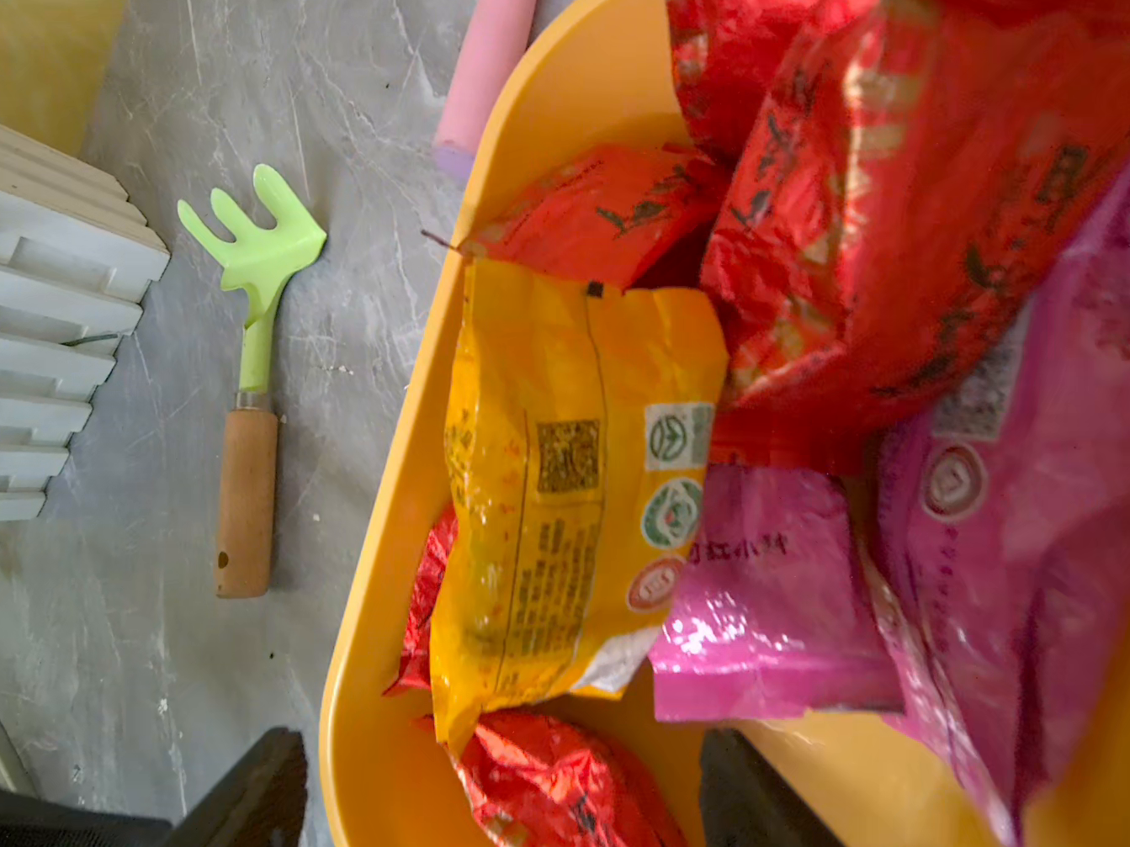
The width across the tea bags works out to 4.8 centimeters.
The distance between the lens and the tea bags is 10.3 centimeters.
Tip to tip, the tea bags measures about 8.2 centimeters.
